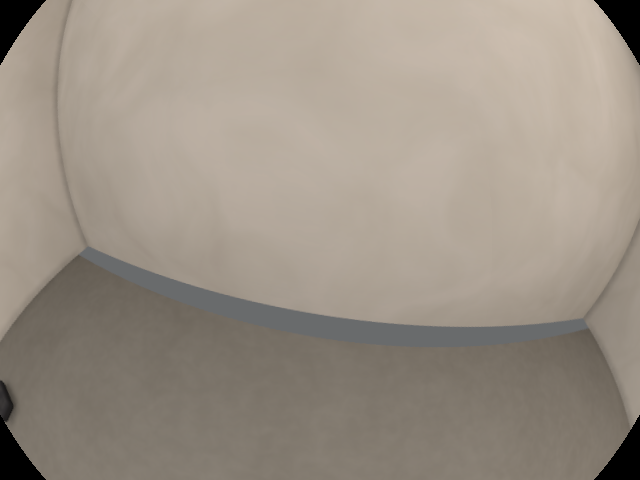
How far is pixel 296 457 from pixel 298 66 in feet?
2.968

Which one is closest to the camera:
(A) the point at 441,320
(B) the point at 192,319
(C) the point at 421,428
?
(C) the point at 421,428

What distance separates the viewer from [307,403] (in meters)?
0.479

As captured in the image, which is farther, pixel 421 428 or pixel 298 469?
pixel 421 428

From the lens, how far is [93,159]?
0.538 meters

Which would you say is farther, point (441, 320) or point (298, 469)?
point (441, 320)

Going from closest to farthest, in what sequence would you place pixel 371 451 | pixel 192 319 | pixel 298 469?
pixel 298 469, pixel 371 451, pixel 192 319

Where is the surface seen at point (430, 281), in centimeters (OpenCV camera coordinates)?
(34.7, 13.0, 62.2)

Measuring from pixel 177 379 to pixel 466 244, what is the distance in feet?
3.076

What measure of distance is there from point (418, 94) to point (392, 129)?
105mm

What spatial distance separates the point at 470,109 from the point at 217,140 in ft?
2.047

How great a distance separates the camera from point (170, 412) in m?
0.367

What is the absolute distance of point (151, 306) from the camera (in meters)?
0.657

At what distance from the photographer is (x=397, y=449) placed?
35.9 centimetres

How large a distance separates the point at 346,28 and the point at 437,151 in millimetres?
348

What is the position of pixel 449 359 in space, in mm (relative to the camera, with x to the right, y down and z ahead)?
(456, 421, 600)

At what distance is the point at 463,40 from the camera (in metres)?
0.270

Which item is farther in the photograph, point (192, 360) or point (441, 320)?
point (441, 320)

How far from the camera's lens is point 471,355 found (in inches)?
23.73

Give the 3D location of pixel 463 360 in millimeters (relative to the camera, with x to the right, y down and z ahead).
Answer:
(517, 434, 589)

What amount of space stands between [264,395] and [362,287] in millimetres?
438

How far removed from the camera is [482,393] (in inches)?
18.26

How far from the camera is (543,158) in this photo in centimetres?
35.7
